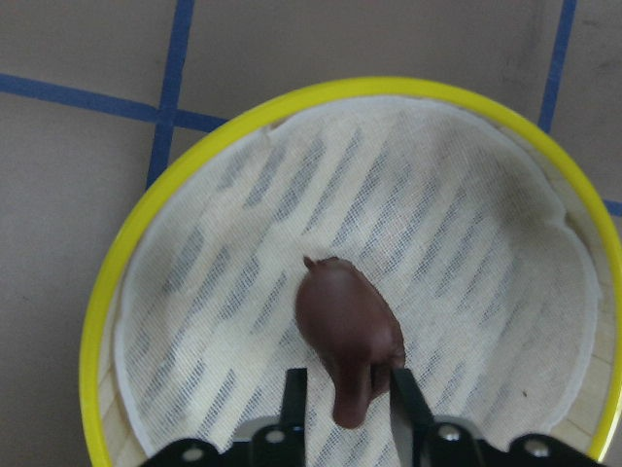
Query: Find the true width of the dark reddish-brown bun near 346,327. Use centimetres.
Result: 3.6 centimetres
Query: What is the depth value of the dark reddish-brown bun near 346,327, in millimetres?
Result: 169 millimetres
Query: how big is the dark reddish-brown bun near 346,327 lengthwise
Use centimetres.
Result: 6.0 centimetres
